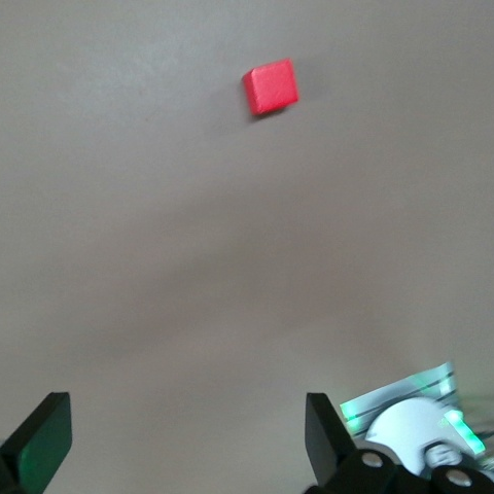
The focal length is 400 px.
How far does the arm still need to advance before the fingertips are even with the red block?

31.9 centimeters

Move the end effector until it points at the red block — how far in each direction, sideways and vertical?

right: 7.6 centimeters and up: 22.3 centimeters

